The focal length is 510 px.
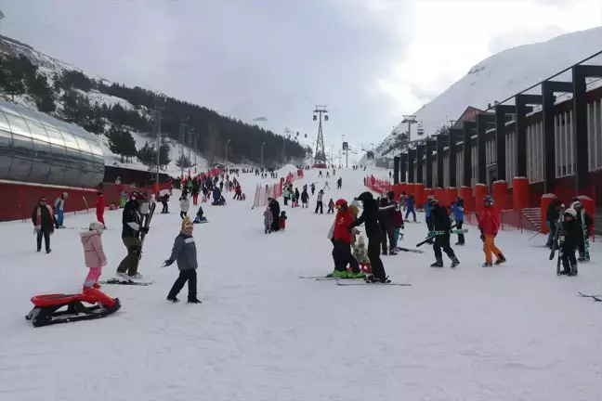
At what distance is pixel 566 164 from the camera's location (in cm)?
2191

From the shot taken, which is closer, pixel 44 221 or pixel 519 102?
pixel 44 221

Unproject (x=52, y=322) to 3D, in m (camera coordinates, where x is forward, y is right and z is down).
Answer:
(6.25, -3.03, 1.49)

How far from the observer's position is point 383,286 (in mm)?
8727

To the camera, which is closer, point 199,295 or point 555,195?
point 199,295

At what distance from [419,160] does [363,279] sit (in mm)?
34932

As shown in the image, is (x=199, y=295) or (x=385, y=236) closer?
(x=199, y=295)

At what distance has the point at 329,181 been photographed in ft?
199

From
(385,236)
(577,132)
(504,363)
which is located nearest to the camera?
(504,363)

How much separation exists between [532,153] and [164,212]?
1874 cm

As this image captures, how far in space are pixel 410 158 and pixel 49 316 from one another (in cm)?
4200

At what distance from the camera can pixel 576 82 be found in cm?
1952

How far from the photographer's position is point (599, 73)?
20.0 meters

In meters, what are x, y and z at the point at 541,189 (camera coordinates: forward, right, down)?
(23.70, 11.11, -0.49)

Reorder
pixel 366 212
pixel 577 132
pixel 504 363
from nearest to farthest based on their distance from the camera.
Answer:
1. pixel 504 363
2. pixel 366 212
3. pixel 577 132

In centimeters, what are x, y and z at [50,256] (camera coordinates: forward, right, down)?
(1223, -598, 134)

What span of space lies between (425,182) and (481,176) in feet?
45.7

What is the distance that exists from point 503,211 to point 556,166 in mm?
3438

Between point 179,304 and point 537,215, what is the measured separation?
1713cm

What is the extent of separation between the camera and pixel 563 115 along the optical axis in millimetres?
21906

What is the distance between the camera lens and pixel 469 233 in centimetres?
1920

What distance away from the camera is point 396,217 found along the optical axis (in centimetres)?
1303

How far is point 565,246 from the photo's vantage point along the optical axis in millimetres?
9570
